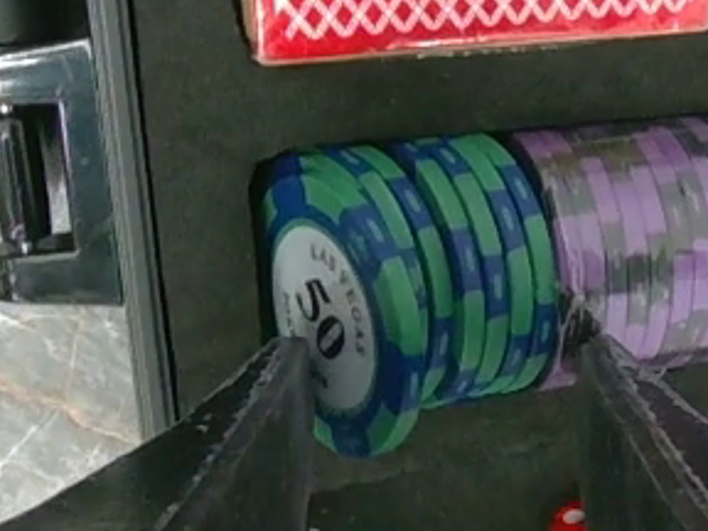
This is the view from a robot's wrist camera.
**So how far is point [202, 367] from point [291, 487] (cm)? Leave out the unit.**
3.6

**Which lies at the greater depth: point [291, 487] or point [224, 347]?**
point [224, 347]

**What distance is point [202, 367] from the camera at (cm)? Leave out the unit.**
15.2

**Guess how far point [183, 116] is from the lens. Answer in cm. Leave out the unit.**
14.3

**In the actual world, point [205, 102] is how far from point [224, 347] (cm)? Leave out the unit.**
3.5

**what depth is point [657, 232] at
Answer in cm. Leave out the unit.**
14.4

**How long would a straight line from point [657, 232] to point [480, 369] be (cm)? Leave out the unit.**
3.1

